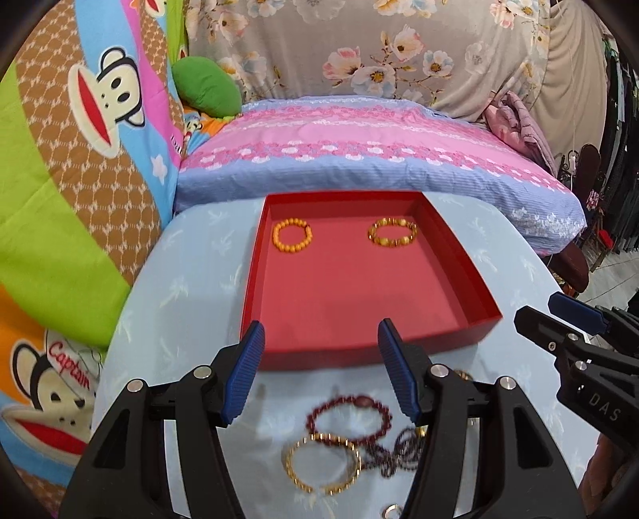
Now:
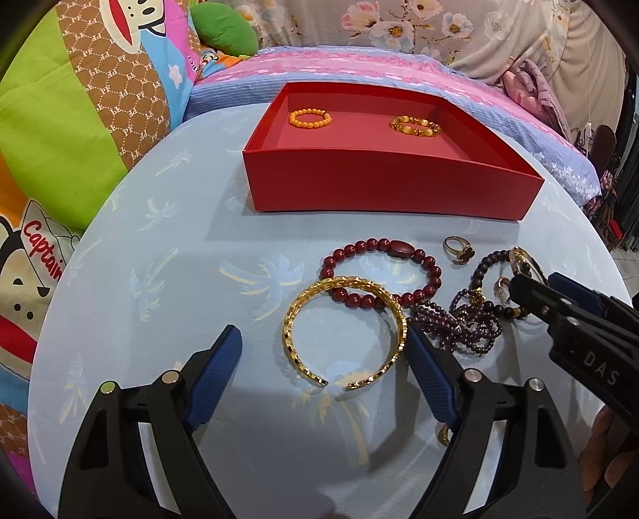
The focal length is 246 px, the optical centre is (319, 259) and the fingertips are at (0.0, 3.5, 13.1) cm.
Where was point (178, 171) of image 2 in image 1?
[180, 303]
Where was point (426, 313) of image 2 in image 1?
[375, 456]
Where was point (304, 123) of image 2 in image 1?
[287, 246]
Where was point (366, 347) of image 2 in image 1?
[338, 470]
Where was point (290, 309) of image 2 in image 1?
[288, 452]
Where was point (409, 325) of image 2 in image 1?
[363, 462]
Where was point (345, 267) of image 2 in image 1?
[323, 417]
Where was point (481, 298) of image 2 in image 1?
[420, 436]
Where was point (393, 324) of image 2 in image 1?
[355, 459]
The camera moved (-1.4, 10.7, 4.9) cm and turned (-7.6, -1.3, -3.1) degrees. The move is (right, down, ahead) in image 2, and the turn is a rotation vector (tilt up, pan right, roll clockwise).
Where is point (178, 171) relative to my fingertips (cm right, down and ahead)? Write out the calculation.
Same point in image 1: (180, 303)
Lens distortion: too large to triangulate
Depth ≈ 21.9 cm
Right of the camera ≈ -15.0 cm
Down from the camera ≈ -9.4 cm
Offset = (right, down, depth) - fingertips = (-15.0, -9.4, 21.9) - (0.0, 3.5, 13.1) = (-15.0, -12.9, 8.8) cm
Would closing now pinch that exact spot? no
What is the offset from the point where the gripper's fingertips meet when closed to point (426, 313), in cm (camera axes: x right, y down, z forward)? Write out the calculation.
Same point in image 1: (375, 456)
Lens distortion: too large to triangulate
Depth ≈ 11.8 cm
Right of the camera ≈ 5.6 cm
Down from the camera ≈ 2.9 cm
Offset = (right, down, depth) - fingertips = (5.6, 2.9, 11.8) - (0.0, 3.5, 13.1) = (5.6, -0.6, -1.3) cm
Would closing now pinch that exact spot? no
